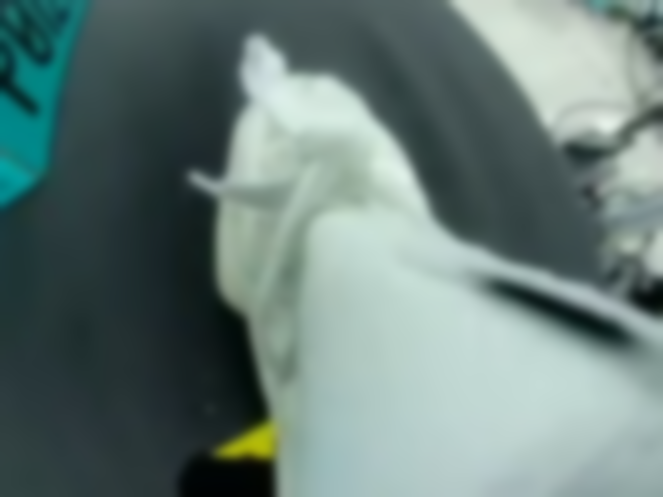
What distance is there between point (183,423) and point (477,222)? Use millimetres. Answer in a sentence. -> The distance is about 225 mm.
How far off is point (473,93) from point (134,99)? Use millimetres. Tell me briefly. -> Looks like 269 mm.
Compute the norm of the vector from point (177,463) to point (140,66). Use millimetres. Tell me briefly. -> About 305 mm, straight-line.
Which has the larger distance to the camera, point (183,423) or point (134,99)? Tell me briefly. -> Point (134,99), I'd say.
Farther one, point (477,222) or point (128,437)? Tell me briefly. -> Looks like point (477,222).
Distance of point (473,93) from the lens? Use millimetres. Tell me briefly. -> Roughly 233 mm.
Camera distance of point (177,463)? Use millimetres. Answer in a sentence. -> It's 148 mm away.
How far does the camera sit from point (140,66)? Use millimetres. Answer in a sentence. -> It's 211 mm away.
